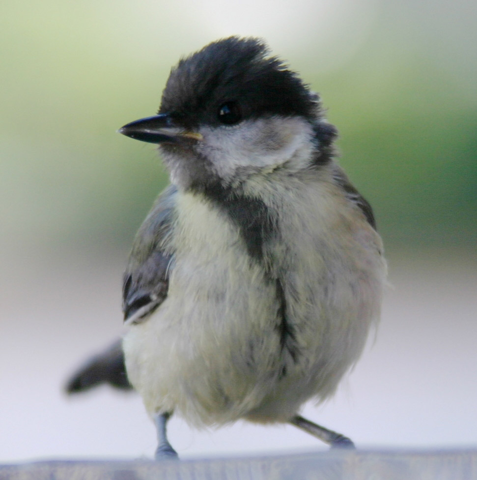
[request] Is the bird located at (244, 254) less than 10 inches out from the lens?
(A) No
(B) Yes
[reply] B
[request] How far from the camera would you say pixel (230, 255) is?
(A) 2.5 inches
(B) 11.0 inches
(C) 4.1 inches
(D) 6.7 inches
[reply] D
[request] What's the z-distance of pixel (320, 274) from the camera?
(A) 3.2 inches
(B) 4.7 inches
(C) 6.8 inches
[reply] C
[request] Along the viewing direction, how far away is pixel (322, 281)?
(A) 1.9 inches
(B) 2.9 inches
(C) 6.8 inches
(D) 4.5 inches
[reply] C
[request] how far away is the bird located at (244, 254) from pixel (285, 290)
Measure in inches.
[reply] 0.4 inches
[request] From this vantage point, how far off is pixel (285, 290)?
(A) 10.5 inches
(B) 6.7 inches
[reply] B
